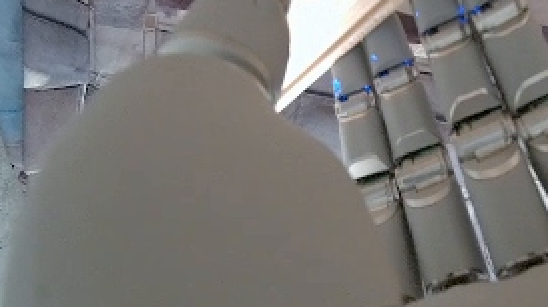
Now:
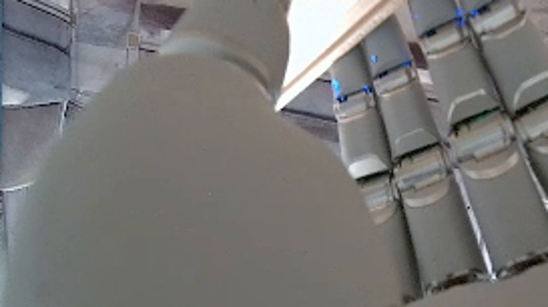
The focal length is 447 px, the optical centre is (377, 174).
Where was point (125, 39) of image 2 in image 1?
[142, 20]
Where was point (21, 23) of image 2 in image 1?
[40, 5]
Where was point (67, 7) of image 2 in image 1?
out of view
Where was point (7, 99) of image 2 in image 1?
[28, 82]
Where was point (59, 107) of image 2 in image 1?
[79, 90]
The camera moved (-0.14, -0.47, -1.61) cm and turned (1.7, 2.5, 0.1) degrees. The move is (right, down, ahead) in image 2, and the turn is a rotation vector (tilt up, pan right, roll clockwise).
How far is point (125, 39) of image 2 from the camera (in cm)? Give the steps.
In image 1: (142, 20)
Lens distortion: small, but non-square pixels can throw off triangulation
Estimated depth ≈ 75.6 cm
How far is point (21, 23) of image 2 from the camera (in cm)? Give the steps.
In image 1: (40, 5)
Lens distortion: small, but non-square pixels can throw off triangulation
Estimated depth ≈ 81.5 cm
